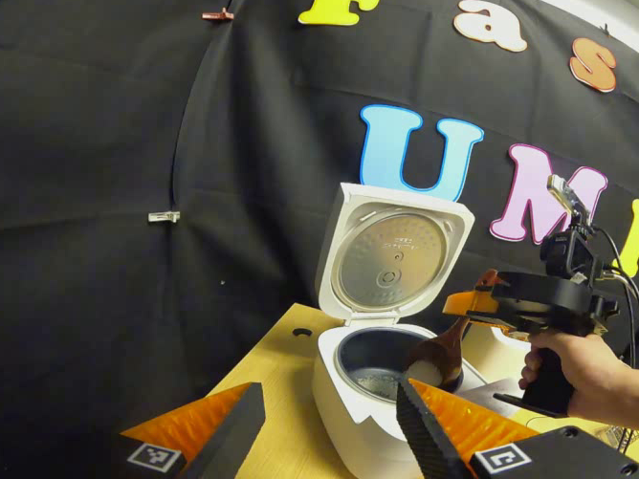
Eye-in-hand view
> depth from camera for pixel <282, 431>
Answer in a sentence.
From the lens, pixel <282, 431> is about 0.388 m away.
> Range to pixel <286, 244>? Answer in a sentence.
The z-distance from the camera to pixel <286, 244> is 0.862 m.
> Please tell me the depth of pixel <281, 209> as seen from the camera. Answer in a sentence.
Pixel <281, 209> sits 0.841 m from the camera.
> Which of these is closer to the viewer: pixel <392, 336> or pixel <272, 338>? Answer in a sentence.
Depth-wise, of pixel <392, 336> and pixel <272, 338>, the nearer is pixel <392, 336>.
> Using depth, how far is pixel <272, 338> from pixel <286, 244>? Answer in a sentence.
A string stretched from pixel <272, 338> to pixel <286, 244> would measure 0.314 m.
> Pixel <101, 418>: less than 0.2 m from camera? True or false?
False
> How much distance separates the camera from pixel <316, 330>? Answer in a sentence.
From the look of it, pixel <316, 330> is 0.740 m from the camera.
